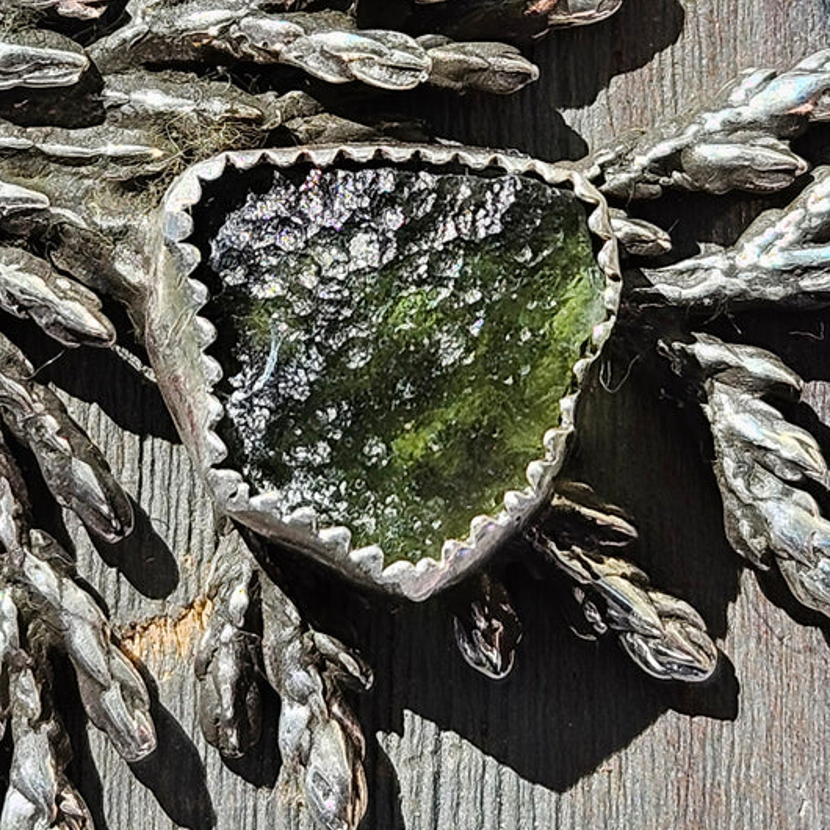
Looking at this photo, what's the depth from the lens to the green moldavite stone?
0.065 m.
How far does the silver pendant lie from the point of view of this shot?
0.065 m.
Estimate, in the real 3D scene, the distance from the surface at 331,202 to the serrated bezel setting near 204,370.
0.007 m.
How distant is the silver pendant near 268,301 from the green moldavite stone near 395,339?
0.004 m.
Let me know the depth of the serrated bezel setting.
0.064 m.
